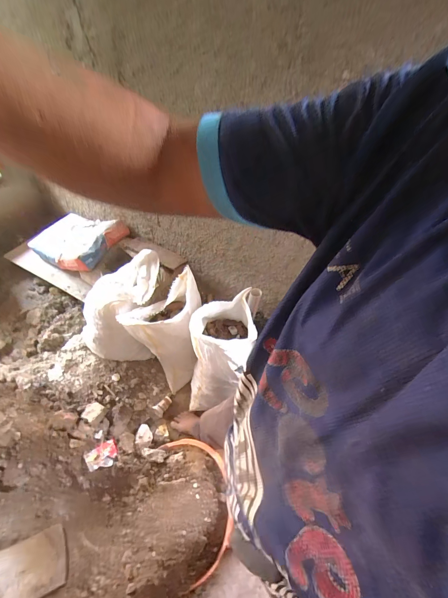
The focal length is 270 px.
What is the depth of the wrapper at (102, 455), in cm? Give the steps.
Endpoints: (84, 461), (118, 449)
Physical size ≈ 14.6 cm
Size in the image = sqrt((118 - 84)^2 + (461 - 449)^2) = 36 px
Distance from the camera = focal length * physical size / size in the image = 270 * 14.6 / 36 = 109.5 cm
